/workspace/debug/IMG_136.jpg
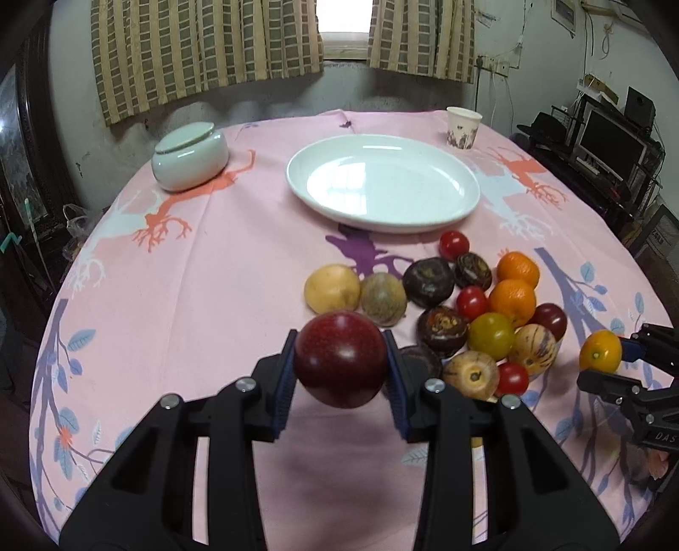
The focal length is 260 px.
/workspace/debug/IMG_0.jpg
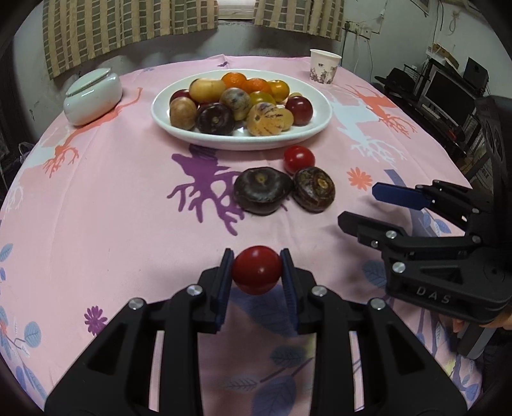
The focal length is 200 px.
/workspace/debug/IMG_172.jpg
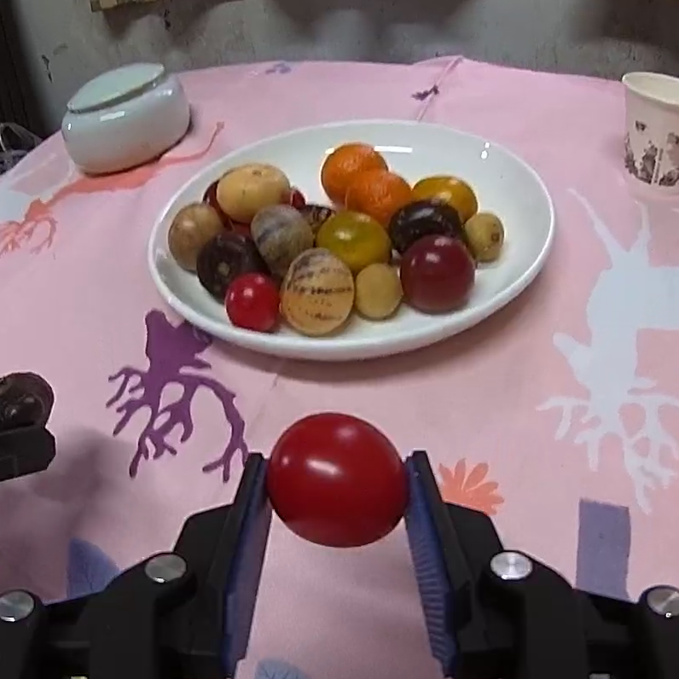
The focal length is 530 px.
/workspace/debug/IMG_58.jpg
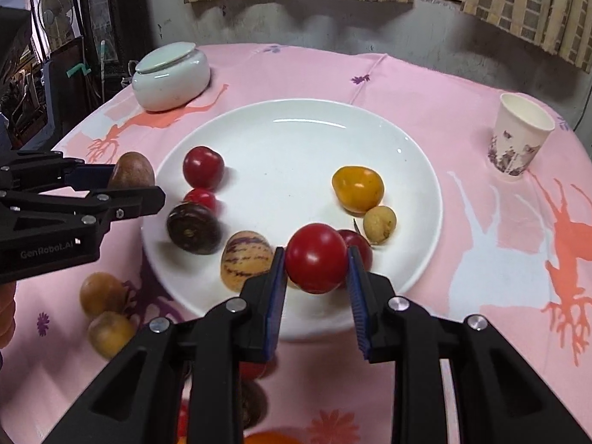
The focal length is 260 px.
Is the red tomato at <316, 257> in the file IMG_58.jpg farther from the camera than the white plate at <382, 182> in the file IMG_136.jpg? No
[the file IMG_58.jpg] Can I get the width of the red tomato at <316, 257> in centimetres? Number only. 2.6
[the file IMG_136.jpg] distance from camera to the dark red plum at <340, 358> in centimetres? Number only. 8.9
